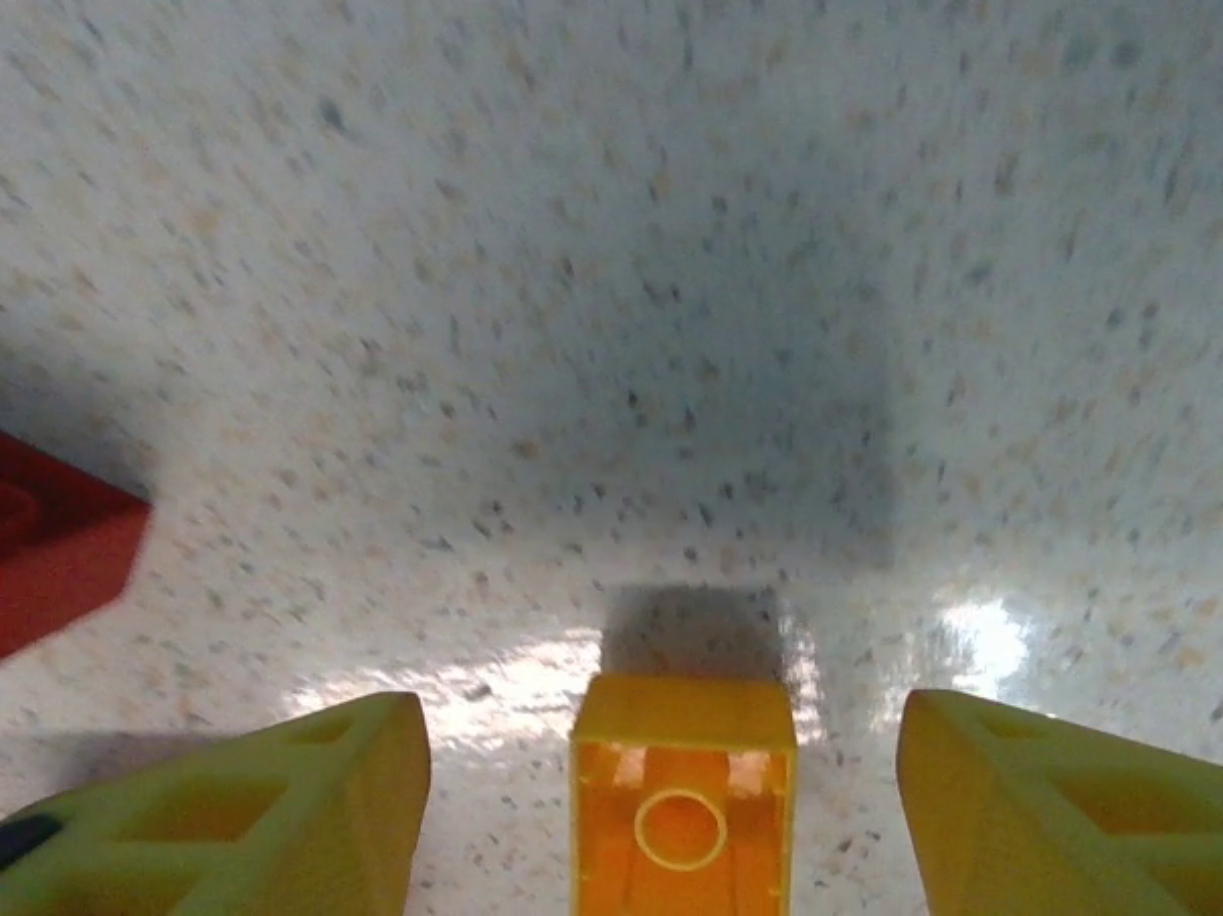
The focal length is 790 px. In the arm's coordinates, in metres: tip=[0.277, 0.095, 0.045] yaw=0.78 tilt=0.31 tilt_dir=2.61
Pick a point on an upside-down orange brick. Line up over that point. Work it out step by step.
Upside-down orange brick: at (682, 797)
Spot straight below the gripper: (679, 616)
Offset right in the image ≈ 0.002 m
Offset up in the image ≈ -0.023 m
Image right, in the arm's axes = (cos(yaw), sin(yaw)) = (cos(0.78), sin(0.78)) = (0.711, 0.703)
Image up, in the arm's axes = (-sin(yaw), cos(yaw)) = (-0.703, 0.711)
Move = offset right × image right + offset up × image up = 0.002 × (0.711, 0.703) + (-0.023) × (-0.703, 0.711) = (0.018, -0.015) m
Goal = tip + move = (0.277, 0.095) + (0.018, -0.015) = (0.295, 0.080) m
Distance to move = √(0.018² + (-0.015)²) = 0.023 m
Lined up already (within 0.02 m)? 0.023 ≥ 0.02, so no
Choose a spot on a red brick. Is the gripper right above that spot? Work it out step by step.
Red brick: at (59, 542)
Spot straight below the gripper: (679, 616)
Offset right in the image ≈ -0.090 m
Offset up in the image ≈ 0.017 m
Image right, in the arm's axes = (cos(yaw), sin(yaw)) = (cos(0.78), sin(0.78)) = (0.711, 0.703)
Image up, in the arm's axes = (-sin(yaw), cos(yaw)) = (-0.703, 0.711)
Move = offset right × image right + offset up × image up = -0.090 × (0.711, 0.703) + 0.017 × (-0.703, 0.711) = (-0.076, -0.051) m
Goal = tip + move = (0.277, 0.095) + (-0.076, -0.051) = (0.201, 0.044) m
Distance to move = √((-0.076)² + (-0.051)²) = 0.092 m
Lined up (within 0.02 m)? 0.092 ≥ 0.02, so no
